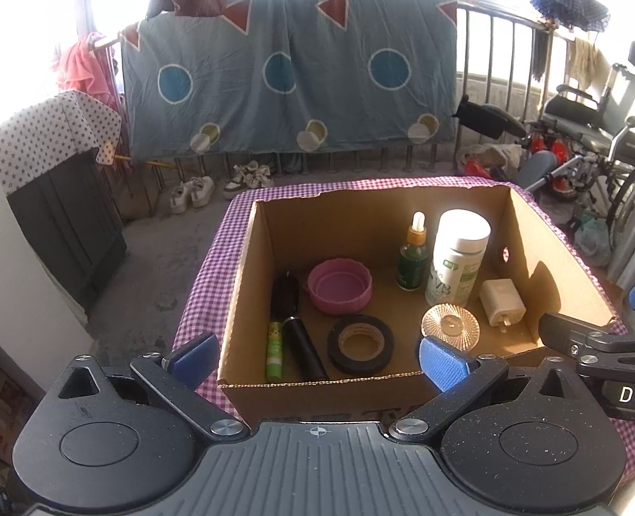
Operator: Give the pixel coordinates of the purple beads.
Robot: I can't tell, because I don't see any purple beads.
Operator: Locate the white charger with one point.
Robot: <502, 308>
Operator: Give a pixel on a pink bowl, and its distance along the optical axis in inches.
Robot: <340, 285>, 14 inches
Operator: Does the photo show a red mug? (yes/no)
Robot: no
